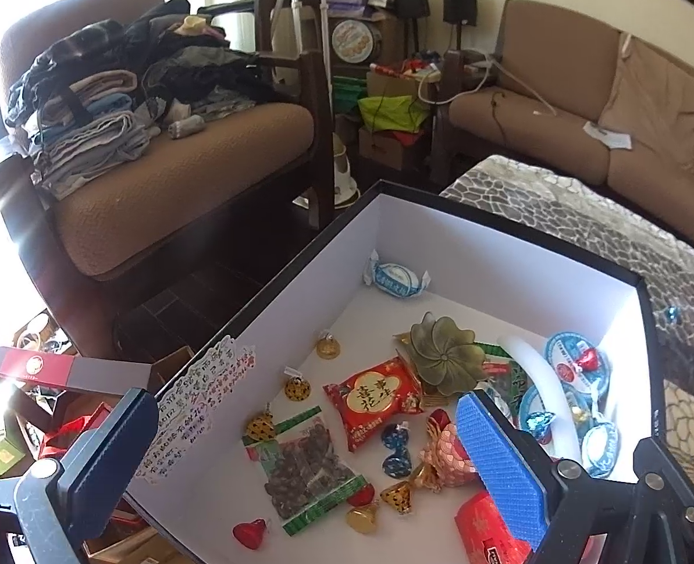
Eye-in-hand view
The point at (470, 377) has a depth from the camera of 29.8 centimeters.
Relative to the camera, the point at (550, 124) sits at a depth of 101.2 centimeters.
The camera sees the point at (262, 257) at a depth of 105.2 centimeters.
